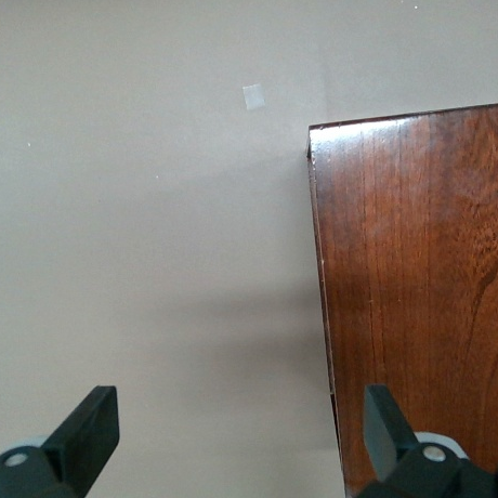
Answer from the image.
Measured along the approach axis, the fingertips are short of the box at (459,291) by 186 millimeters.
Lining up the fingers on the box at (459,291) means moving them 169 millimeters right and 5 millimeters up.
